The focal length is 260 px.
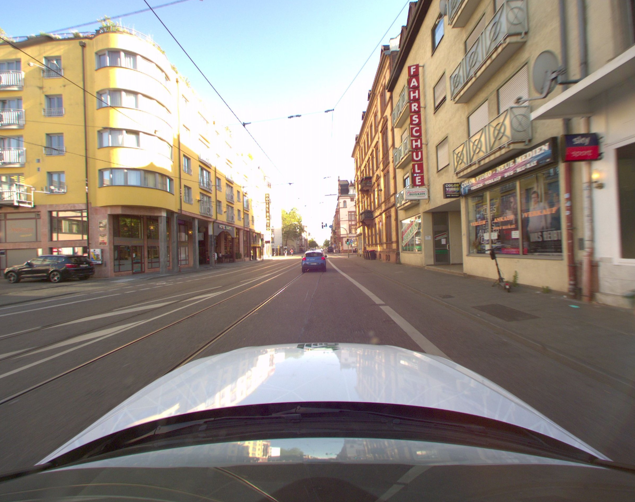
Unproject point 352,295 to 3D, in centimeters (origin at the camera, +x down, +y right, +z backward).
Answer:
(145, 116, -856)

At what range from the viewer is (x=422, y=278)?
11.2 m

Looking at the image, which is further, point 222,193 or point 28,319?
point 222,193

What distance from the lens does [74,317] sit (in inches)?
271

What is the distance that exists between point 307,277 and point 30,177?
70.0 ft

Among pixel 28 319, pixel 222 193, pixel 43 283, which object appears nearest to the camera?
pixel 28 319

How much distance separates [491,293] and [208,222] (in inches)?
1131

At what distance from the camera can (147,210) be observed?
18.9 metres

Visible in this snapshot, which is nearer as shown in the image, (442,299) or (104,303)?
(442,299)

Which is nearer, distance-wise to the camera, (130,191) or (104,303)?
(104,303)

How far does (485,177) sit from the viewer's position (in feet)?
28.2

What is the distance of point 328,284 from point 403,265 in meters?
8.40

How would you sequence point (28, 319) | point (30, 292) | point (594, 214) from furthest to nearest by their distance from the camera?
point (30, 292)
point (28, 319)
point (594, 214)

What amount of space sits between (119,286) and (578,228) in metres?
18.9

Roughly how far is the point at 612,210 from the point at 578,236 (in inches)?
34.4

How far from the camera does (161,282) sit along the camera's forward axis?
1520 centimetres

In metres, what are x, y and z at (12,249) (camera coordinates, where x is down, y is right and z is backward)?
(-0.08, -21.80, -18.00)

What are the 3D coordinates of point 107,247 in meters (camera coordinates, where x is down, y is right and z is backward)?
(-0.27, -14.80, -17.83)

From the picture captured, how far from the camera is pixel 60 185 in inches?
714

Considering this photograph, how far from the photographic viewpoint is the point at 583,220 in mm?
5499

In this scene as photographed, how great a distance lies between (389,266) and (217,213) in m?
20.9

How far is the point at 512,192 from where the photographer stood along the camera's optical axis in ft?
27.0

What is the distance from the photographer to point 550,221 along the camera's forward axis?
6.90 m
